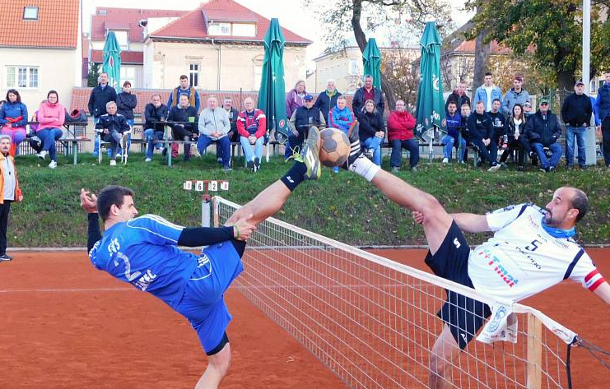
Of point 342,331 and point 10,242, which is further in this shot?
point 10,242

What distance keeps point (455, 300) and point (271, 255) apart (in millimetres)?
7191

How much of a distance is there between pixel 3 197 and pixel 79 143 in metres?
16.6

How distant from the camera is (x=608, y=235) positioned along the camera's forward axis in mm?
17444

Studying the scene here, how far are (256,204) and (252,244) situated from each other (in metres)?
8.06

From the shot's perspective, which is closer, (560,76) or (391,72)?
(560,76)

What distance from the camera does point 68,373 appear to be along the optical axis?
24.2 ft

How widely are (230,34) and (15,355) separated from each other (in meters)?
61.8

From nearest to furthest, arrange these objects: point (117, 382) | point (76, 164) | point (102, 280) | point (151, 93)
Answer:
point (117, 382)
point (102, 280)
point (76, 164)
point (151, 93)

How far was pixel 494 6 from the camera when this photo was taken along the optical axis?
28.3 meters

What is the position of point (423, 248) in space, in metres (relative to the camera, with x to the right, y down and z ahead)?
(2.61, 1.20, 16.67)

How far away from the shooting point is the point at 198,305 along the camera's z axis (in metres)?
5.75

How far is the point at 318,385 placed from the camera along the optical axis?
7.13 meters

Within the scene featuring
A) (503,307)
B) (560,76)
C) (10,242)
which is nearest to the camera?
(503,307)

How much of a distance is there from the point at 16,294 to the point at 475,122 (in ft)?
42.8

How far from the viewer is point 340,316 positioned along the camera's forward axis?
9.80 meters

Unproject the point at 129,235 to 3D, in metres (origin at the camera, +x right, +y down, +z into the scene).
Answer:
(-1.25, 0.29, 5.40)

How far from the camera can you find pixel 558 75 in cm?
2849

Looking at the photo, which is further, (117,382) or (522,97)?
(522,97)

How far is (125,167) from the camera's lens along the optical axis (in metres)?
19.4

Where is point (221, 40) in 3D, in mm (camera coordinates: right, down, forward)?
(-7215, -13359, 65601)

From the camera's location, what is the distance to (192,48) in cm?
6592

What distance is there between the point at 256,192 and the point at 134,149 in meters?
11.7
